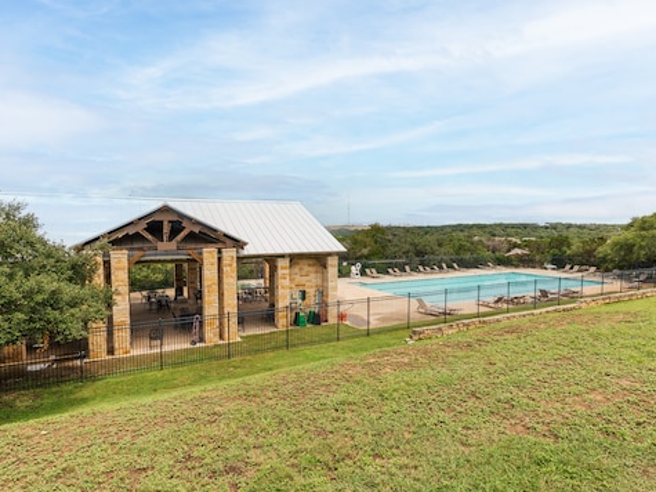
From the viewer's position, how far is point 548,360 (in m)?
9.62

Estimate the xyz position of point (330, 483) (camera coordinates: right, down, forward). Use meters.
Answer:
(0.02, 2.90, 5.22)

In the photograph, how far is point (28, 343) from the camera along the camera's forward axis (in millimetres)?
15385

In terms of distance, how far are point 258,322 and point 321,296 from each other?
3.25 m

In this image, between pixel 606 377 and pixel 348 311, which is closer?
pixel 606 377

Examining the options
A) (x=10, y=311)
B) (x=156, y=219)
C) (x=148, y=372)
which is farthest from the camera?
(x=156, y=219)

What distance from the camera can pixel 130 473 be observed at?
211 inches

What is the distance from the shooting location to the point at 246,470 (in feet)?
17.8

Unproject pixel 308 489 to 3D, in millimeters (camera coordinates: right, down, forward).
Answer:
(-241, 2923, 5097)

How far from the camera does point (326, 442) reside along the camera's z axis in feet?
20.1

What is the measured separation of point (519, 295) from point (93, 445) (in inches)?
985

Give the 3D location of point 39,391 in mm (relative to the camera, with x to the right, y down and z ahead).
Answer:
(-7962, 4019, 11441)

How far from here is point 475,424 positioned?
663 centimetres

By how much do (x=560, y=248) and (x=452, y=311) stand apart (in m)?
31.0

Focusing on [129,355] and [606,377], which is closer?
[606,377]

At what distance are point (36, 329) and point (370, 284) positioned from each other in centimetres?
2588

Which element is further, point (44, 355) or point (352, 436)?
point (44, 355)

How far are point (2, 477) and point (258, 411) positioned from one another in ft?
11.8

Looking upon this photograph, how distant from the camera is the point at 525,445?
6.01 metres

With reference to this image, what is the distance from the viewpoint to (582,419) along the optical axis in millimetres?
6771

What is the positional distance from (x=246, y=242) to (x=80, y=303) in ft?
24.2

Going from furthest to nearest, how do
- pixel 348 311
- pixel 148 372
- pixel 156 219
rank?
1. pixel 348 311
2. pixel 156 219
3. pixel 148 372

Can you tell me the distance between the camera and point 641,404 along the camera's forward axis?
7239mm
